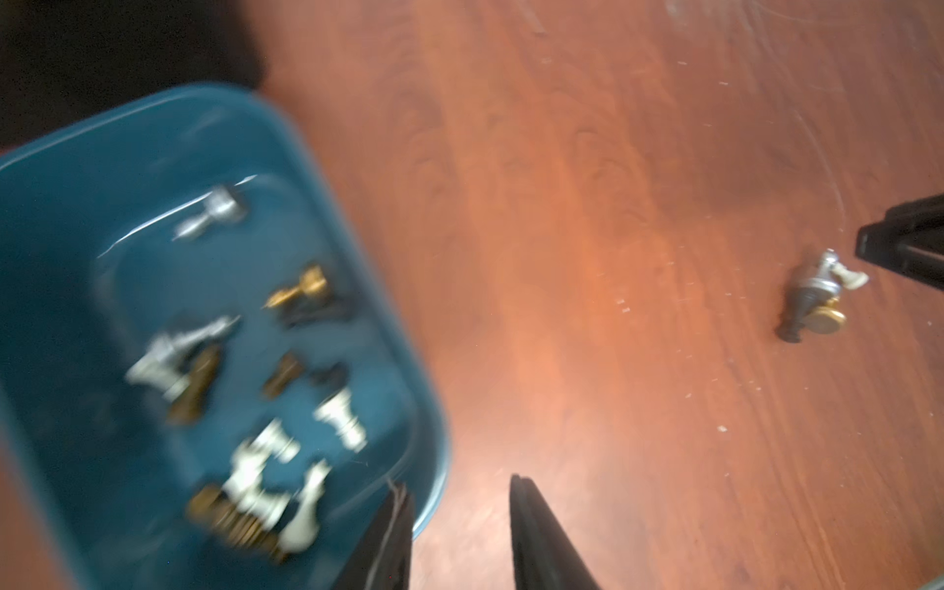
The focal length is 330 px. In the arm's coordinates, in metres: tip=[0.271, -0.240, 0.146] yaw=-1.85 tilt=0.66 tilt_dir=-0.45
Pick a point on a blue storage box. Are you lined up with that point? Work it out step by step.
Blue storage box: at (100, 187)
Spot straight below the gripper: (448, 436)
Offset right in the picture ≈ -0.196 m
Offset up in the picture ≈ 0.125 m
Picture right, in the arm's axes = (cos(yaw), sin(yaw)) = (cos(-1.85), sin(-1.85)) = (-0.276, -0.961)
Picture up, in the arm's axes = (-sin(yaw), cos(yaw)) = (0.961, -0.276)
Move = offset right * picture right + offset up * picture up = -0.196 * (-0.276, -0.961) + 0.125 * (0.961, -0.276) = (0.174, 0.154) m
Goal = tip + move = (0.271, -0.240) + (0.174, 0.154) = (0.445, -0.086) m
Distance to move = sqrt(0.174^2 + 0.154^2) = 0.232 m
Lined up (within 0.02 m)? 0.232 >= 0.02, so no
